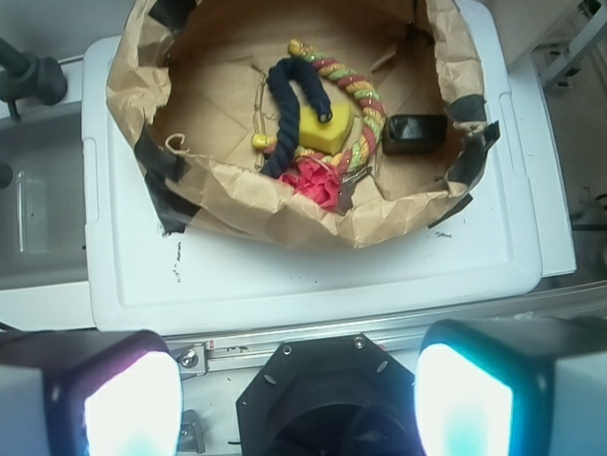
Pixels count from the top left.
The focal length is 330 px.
### Can you tell how far point 386,42 is from the camera? A rough figure will do.
31 centimeters

### How far does point 412,98 lie from the point of view of this shot? A rough figure will do.
30 centimeters

### Distance of point 439,156 from the lens? A rough figure will do.
29 centimeters

### I'd like the distance from the camera to point 409,181. A rough figure will do.
30 centimeters

### So how far away from us is point 296,254 in this picture? A rough figure will do.
30 centimeters

### From the camera, how far is point 200,118? A rough figure will do.
30 centimeters

